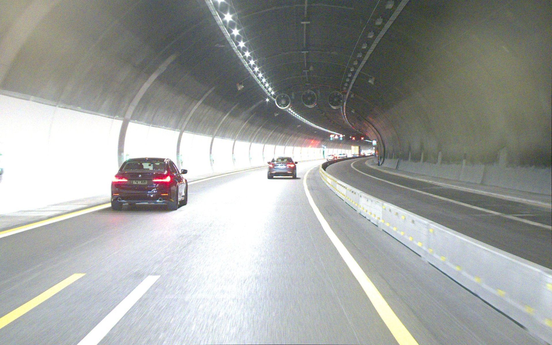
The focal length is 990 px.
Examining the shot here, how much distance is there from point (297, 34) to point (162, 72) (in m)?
13.1

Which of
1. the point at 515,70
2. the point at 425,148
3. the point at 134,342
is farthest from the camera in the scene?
the point at 425,148

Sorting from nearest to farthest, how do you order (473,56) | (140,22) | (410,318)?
(410,318) < (140,22) < (473,56)

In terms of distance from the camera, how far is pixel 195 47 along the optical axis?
43936 mm

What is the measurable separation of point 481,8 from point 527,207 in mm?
8413

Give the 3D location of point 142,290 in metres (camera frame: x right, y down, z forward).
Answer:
(-1.50, 1.37, 11.18)

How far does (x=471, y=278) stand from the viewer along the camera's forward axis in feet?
36.4

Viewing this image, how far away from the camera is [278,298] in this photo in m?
10.6

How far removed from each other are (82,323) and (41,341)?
34.7 inches

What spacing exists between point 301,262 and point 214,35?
3112cm

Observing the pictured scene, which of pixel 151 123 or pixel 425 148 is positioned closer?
pixel 151 123

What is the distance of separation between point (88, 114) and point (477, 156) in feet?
81.8

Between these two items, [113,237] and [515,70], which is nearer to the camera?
[113,237]

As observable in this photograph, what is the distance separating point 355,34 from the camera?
53363mm

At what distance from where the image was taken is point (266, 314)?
9.57 m

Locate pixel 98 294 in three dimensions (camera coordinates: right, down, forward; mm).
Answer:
(-1928, 1375, 10836)

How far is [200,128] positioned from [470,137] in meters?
21.2

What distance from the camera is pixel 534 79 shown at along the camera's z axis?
3588cm

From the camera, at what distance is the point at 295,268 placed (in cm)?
1323

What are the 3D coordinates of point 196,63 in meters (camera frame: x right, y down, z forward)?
(-3.80, -5.13, 48.35)

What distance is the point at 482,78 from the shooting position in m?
43.6

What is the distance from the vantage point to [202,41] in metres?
43.8
